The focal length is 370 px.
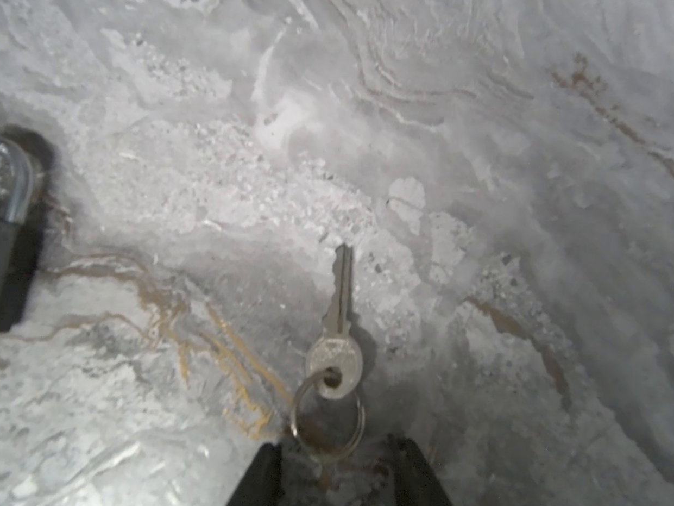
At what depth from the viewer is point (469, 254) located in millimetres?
110

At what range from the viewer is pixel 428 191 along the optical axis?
114 mm

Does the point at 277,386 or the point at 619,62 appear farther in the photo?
the point at 619,62

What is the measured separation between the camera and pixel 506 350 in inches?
4.16

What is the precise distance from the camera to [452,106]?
0.119 metres

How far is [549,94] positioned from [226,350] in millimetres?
128

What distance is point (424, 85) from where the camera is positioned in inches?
4.73

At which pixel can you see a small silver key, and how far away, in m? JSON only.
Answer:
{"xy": [340, 310], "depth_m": 0.106}

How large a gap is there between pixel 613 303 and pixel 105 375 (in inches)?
5.88

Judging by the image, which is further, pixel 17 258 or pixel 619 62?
pixel 619 62

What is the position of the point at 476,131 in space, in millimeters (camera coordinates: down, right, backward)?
(-37, 45, -118)

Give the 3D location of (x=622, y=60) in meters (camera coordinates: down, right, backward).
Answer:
(-0.061, 0.097, -0.123)

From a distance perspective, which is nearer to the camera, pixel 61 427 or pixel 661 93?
pixel 61 427

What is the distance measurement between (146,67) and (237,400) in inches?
4.04

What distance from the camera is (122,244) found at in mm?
109

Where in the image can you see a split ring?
(328, 423)

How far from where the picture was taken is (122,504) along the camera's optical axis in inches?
3.81

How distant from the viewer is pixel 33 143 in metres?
0.114

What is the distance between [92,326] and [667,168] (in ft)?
0.599
